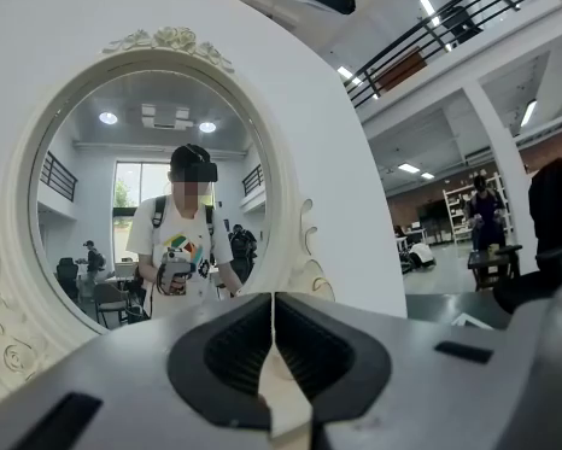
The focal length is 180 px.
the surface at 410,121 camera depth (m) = 2.3
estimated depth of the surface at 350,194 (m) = 0.6
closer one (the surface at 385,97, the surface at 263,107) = surface at 263,107
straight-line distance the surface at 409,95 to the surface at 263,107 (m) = 3.0
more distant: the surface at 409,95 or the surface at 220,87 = surface at 409,95
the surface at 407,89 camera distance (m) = 1.9
